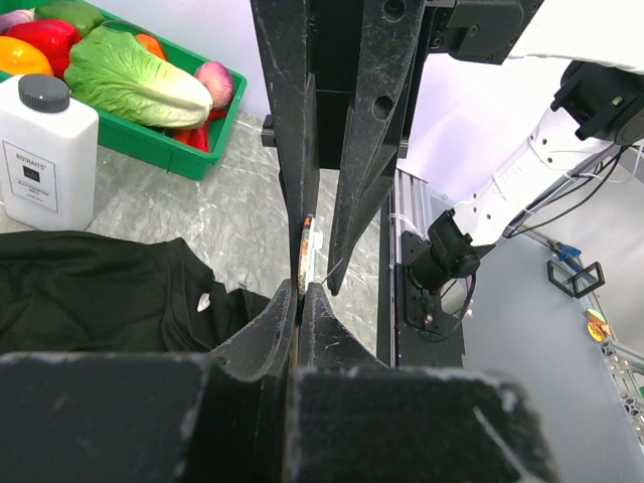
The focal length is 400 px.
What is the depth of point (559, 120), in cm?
42.3
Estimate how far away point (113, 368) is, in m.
0.03
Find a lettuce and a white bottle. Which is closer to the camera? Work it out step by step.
Lettuce: pixel (113, 74), depth ≈ 49.5 cm
White bottle: pixel (47, 128), depth ≈ 32.9 cm
Comparison: 32.9 < 49.5
Closer to the camera: white bottle
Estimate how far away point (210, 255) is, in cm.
51.7
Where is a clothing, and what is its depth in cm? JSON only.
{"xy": [88, 292], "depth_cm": 41.4}
